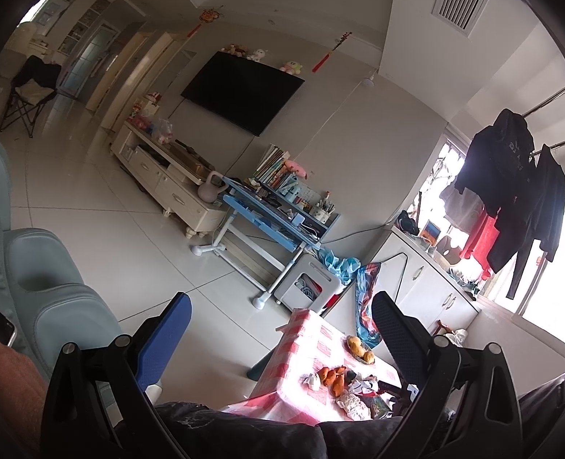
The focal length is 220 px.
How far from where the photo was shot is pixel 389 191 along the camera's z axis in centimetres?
164.8

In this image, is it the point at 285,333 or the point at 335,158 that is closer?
the point at 285,333

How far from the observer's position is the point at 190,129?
201.5cm

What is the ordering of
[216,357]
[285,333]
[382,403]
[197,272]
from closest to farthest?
[382,403], [285,333], [216,357], [197,272]

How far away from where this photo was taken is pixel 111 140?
219.4 centimetres

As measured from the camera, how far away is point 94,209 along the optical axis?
101.5 centimetres

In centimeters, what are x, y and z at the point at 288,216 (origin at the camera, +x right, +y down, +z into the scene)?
(4.1, -9.4, 159.2)

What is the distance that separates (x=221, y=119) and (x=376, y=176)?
1.52 meters

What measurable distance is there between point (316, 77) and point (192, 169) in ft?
4.59

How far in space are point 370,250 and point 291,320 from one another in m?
1.16

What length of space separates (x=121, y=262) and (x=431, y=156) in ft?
7.69

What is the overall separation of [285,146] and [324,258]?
98.0cm

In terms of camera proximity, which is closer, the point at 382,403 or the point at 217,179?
the point at 382,403

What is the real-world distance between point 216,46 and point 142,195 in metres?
2.02

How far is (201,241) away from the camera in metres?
1.73

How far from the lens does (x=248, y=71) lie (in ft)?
5.92

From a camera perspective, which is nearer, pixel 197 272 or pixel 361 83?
pixel 197 272

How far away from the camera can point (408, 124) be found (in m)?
1.58

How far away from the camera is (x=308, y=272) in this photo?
60.57 inches

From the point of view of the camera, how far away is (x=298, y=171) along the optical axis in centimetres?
173.4

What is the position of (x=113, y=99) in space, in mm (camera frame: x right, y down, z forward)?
(-2705, -2097, 2350)

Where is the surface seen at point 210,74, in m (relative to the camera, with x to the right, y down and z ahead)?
(-0.765, -1.659, 1.891)

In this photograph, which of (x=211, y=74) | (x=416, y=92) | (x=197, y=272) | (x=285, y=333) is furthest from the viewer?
(x=211, y=74)
